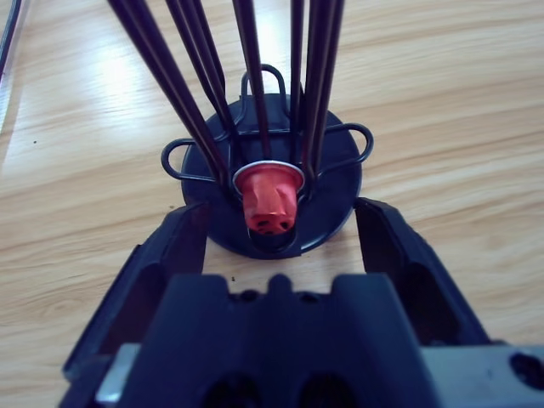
Give me the direct distance from the spot at pixel x=158, y=178 to the spot at pixel x=384, y=198. (Unit: cm) Digits only. -> 14.4
At what distance from the camera does the spot at pixel x=369, y=382 appear? (Unit: cm) Digits only. -> 4.0
How far is it from the spot at pixel x=424, y=232 over to the spot at pixel x=488, y=291? (Unit: cm) Digits only. -> 4.5
does the camera sit more than 7 cm from the spot at pixel x=178, y=175
(Y/N) -> Y
How far back from the lens is the spot at pixel x=384, y=198? (Unit: cm) Digits only. -> 15.5
Give me the range from the camera to the spot at pixel x=488, y=291. (Unit: cm) Digits only. -> 13.7
